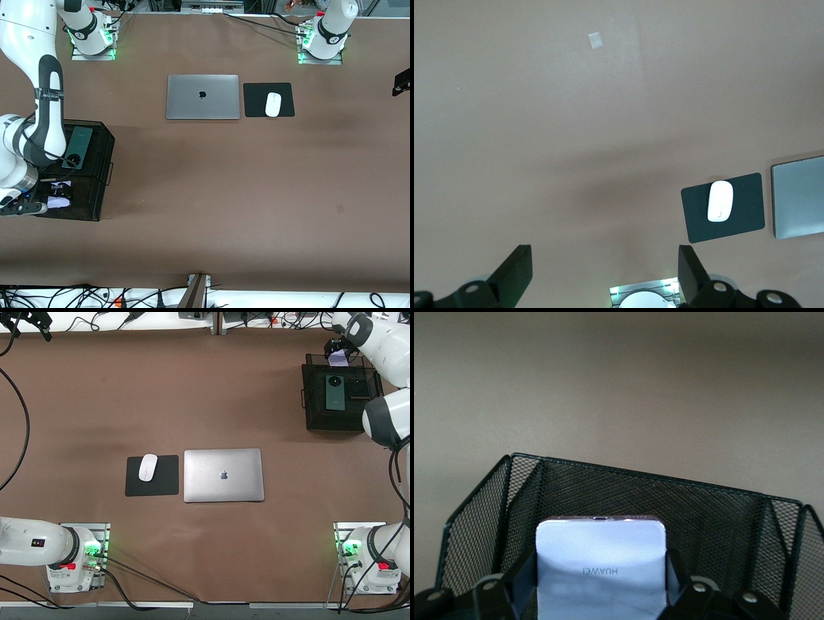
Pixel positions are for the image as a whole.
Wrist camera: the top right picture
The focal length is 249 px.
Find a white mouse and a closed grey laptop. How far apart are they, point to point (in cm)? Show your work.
White mouse: at (720, 201), depth ≈ 61.8 cm
Closed grey laptop: at (798, 195), depth ≈ 63.0 cm
Difference in the image plane ≈ 20.7 cm
Depth difference = 63.0 - 61.8 = 1.2 cm
Straight-line distance = sqrt(difference in the image plane^2 + depth difference^2) = sqrt(20.7^2 + 1.2^2) = 20.7 cm
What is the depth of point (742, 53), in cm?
54.9
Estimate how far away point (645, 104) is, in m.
0.574
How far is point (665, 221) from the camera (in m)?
0.651
